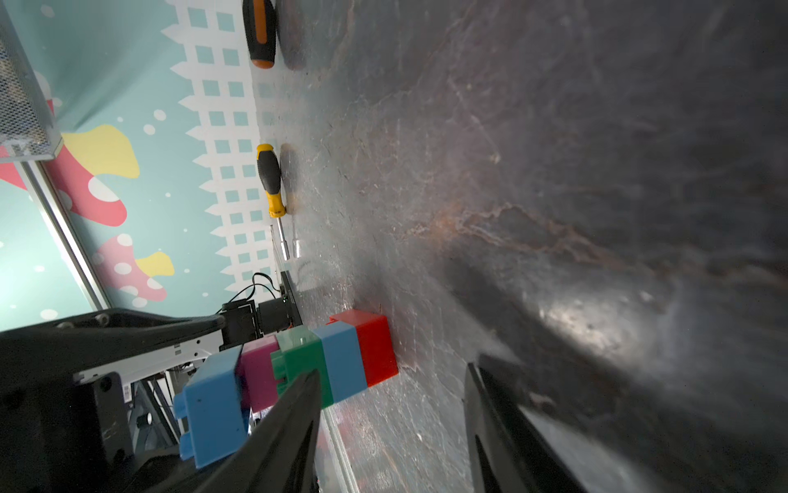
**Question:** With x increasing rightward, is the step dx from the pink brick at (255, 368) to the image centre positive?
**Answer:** yes

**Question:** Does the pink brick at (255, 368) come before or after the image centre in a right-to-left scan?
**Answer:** after

